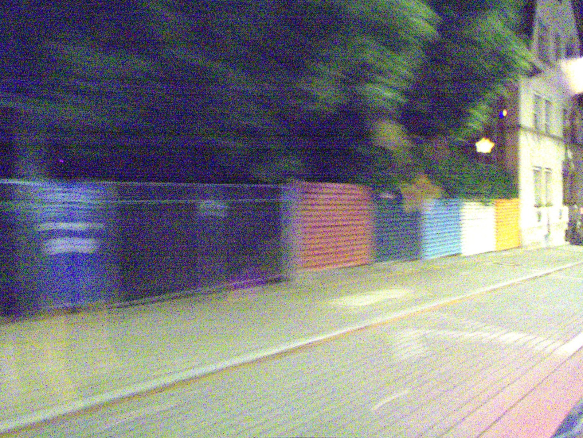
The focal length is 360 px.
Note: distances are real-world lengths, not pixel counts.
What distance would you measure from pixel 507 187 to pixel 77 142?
13.4 metres

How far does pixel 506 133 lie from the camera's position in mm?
14066

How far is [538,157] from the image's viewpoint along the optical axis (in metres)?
14.6

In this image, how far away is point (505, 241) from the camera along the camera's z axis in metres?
12.9

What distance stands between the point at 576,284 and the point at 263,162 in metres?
7.22

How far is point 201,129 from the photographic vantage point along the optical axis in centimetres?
615

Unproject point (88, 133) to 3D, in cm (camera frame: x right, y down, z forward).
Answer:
(-308, -125, 561)

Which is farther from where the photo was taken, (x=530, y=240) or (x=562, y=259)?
(x=530, y=240)

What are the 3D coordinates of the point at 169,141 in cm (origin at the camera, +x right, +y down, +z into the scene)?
(-211, -130, 633)

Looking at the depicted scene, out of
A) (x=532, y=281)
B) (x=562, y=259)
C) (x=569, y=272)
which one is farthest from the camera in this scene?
(x=562, y=259)

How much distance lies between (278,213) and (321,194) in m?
1.15

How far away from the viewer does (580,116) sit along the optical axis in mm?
18352

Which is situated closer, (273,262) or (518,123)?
(273,262)

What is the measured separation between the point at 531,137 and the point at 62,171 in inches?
1077

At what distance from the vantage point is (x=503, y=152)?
1417 cm

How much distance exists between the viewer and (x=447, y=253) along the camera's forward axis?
10.6 metres

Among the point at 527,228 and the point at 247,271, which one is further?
the point at 527,228

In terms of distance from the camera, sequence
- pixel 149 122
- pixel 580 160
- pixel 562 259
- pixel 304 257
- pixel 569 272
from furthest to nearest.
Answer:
pixel 580 160 > pixel 562 259 > pixel 569 272 > pixel 304 257 > pixel 149 122

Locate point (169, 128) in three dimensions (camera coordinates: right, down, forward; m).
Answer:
(-2.19, -1.56, 6.57)

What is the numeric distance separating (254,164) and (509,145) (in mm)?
12077

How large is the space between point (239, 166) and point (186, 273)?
232 centimetres

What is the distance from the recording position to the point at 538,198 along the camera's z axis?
15.1 meters

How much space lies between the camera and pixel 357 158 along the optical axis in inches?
339
